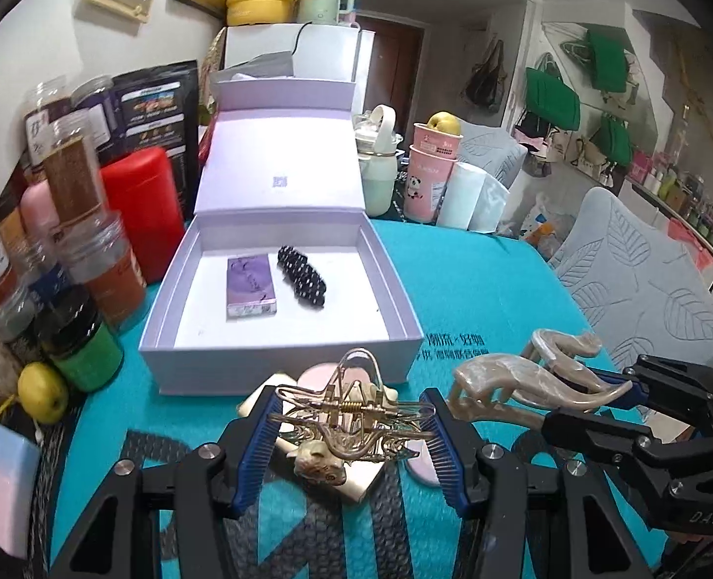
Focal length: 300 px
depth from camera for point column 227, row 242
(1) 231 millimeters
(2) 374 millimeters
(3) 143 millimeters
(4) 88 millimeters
(2)
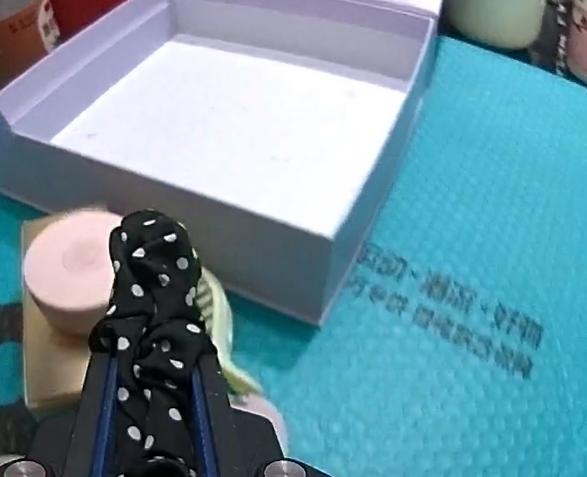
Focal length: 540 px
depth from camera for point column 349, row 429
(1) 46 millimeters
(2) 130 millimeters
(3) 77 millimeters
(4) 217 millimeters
(4)
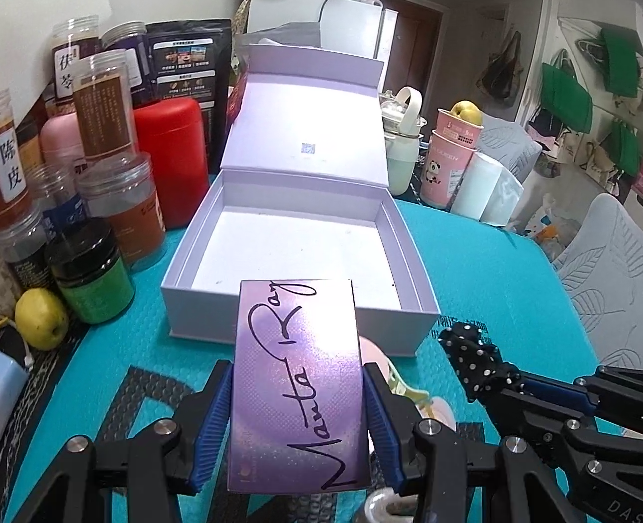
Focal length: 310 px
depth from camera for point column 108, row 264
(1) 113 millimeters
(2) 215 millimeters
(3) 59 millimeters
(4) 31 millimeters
(2)
